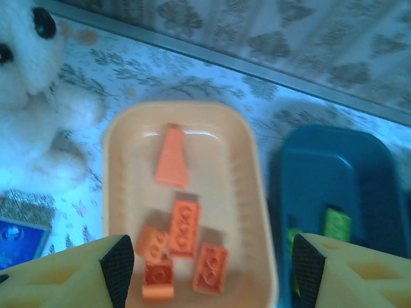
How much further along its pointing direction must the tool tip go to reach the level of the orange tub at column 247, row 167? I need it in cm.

19 centimetres

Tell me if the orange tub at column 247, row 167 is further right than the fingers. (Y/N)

Y

